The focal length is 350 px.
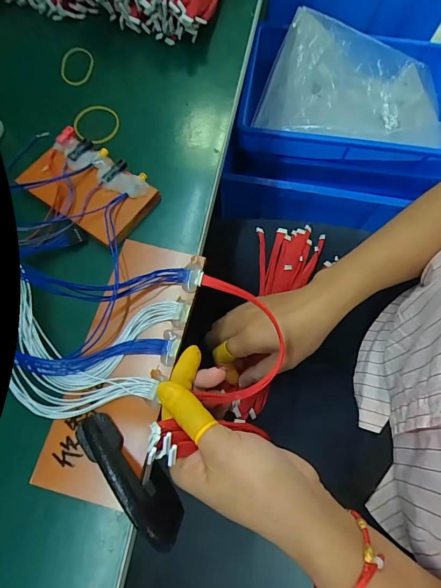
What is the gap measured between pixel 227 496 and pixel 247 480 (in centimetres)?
1.7

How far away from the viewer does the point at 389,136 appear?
2.127ft

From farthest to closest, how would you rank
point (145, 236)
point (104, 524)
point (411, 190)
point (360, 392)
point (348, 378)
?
point (411, 190), point (348, 378), point (360, 392), point (145, 236), point (104, 524)

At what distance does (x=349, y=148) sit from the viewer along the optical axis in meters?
0.672

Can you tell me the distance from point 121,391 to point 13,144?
0.321 m

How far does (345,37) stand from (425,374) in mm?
750

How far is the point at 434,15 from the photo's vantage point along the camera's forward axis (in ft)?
3.161

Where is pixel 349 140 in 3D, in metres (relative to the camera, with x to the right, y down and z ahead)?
(0.238, -0.284, 0.655)

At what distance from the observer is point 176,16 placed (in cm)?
38.9

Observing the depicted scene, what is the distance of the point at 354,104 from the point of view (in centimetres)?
73.8

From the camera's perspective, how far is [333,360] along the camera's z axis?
0.436 m

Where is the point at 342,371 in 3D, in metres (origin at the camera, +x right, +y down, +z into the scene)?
(0.147, 0.093, 0.427)

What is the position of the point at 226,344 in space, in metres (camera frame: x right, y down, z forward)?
(0.006, 0.052, 0.365)

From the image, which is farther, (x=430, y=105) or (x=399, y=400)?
(x=430, y=105)

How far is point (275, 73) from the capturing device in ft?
2.389

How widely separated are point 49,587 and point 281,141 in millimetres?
695

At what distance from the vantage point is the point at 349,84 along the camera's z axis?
28.56 inches

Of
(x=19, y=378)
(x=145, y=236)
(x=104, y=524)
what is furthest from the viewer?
(x=145, y=236)

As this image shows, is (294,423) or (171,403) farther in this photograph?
(294,423)

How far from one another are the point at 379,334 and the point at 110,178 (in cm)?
32.2

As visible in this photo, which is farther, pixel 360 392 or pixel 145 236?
pixel 360 392

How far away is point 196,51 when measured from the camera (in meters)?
0.397

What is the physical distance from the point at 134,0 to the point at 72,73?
10.7cm
